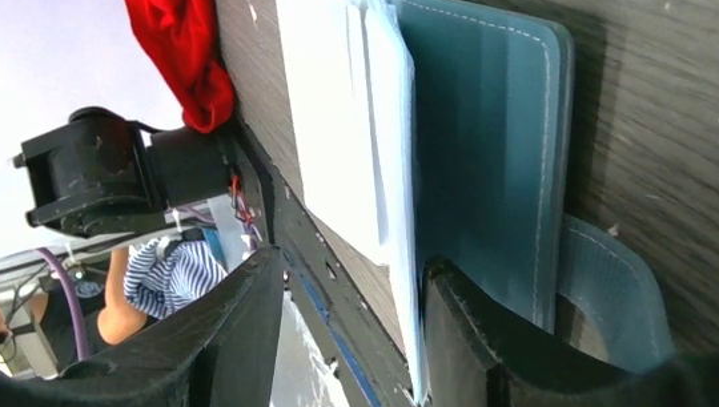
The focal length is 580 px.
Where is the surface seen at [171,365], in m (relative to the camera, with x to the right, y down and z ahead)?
(-0.024, 0.021, 0.075)

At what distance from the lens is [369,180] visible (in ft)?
0.623

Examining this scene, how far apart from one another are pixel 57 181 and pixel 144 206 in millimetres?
61

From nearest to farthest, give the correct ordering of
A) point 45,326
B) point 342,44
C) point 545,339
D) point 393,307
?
1. point 545,339
2. point 342,44
3. point 393,307
4. point 45,326

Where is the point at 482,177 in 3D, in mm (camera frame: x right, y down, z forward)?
(29, -6, 135)

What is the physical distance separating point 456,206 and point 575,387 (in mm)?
85

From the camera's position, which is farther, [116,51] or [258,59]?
[116,51]

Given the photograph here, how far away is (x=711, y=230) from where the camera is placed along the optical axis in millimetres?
93

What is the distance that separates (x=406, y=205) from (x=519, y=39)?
0.168ft

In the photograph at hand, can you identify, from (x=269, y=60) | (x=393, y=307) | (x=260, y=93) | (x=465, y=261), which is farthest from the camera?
(x=260, y=93)

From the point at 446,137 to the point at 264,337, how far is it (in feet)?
0.215

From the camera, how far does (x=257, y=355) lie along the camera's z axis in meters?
0.110

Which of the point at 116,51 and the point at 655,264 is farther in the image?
the point at 116,51

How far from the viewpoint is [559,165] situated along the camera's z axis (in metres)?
0.112

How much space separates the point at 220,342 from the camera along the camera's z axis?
0.086 metres

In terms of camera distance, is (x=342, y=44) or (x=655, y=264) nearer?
(x=655, y=264)

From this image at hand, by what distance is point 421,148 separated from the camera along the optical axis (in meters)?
0.157

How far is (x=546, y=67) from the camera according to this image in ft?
0.343

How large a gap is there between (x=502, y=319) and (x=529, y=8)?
0.065 meters

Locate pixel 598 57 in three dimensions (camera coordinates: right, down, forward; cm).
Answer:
(4.4, -2.7, 10.5)

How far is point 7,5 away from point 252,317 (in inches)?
26.23

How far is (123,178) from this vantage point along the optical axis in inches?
16.43

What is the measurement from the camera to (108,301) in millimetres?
986
